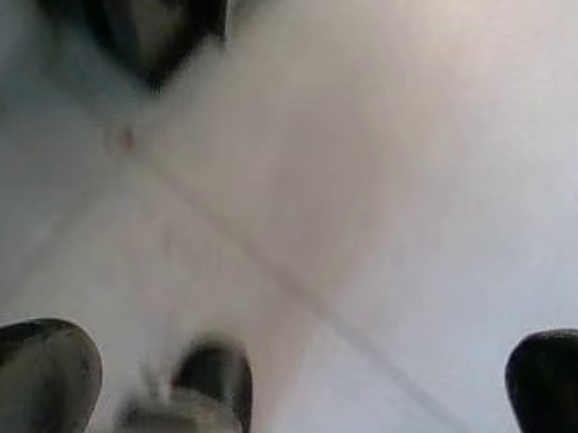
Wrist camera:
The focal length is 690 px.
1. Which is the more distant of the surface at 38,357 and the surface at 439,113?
surface at 439,113
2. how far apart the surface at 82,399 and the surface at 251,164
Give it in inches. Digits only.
21.0
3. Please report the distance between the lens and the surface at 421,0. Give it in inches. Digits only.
25.9
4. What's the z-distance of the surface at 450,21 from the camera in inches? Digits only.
26.1
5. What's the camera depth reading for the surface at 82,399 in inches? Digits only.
4.0
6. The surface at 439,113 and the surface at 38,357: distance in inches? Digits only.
23.5
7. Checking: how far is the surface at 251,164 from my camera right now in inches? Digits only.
24.8
